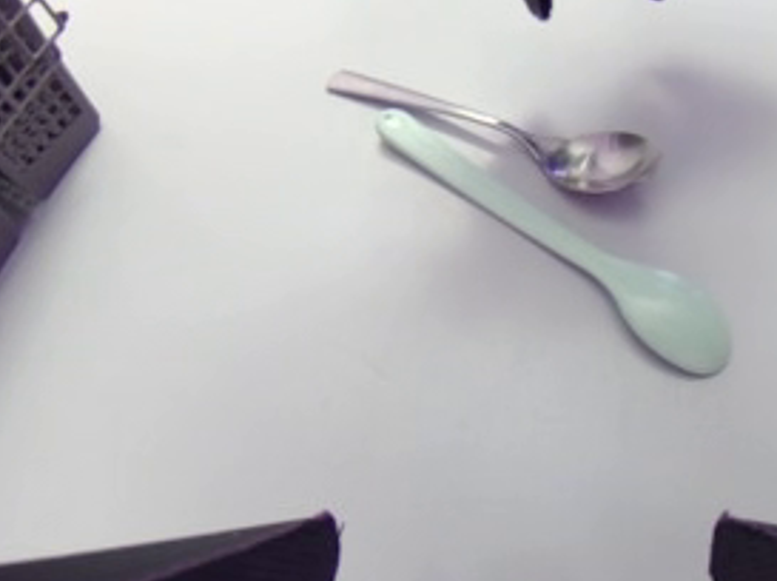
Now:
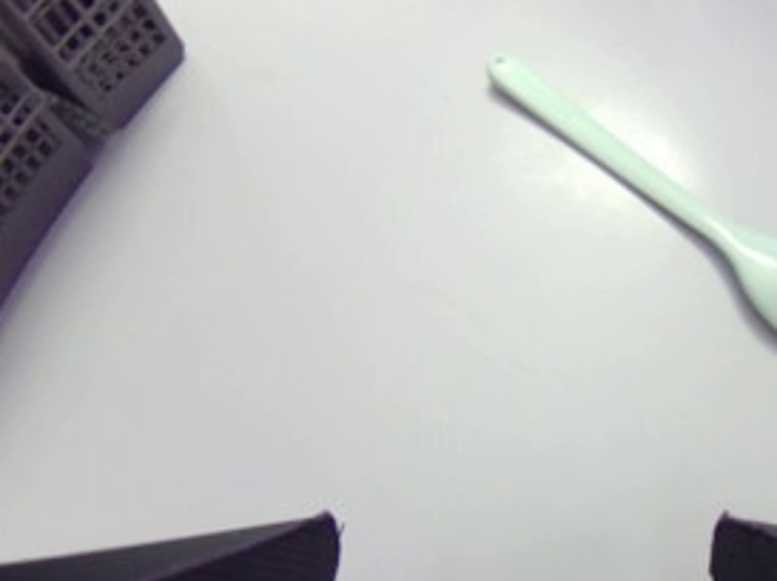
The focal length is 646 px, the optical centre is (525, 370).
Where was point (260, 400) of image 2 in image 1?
[183, 455]
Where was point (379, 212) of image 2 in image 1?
[283, 270]
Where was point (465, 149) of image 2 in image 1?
[360, 205]
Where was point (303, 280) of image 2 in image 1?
[216, 340]
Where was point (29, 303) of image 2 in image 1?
out of view
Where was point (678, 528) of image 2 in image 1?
[577, 550]
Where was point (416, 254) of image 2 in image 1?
[318, 309]
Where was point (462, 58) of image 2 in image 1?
[354, 116]
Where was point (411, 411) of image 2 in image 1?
[320, 457]
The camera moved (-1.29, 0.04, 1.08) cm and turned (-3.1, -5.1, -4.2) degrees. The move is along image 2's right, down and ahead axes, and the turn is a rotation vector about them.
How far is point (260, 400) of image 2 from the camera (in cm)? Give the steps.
Match in image 1: (183, 455)
Lens distortion: too large to triangulate
Depth by eye ≈ 17.3 cm
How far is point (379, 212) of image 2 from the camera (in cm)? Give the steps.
Match in image 1: (283, 270)
Lens distortion: too large to triangulate
Depth by eye ≈ 18.8 cm
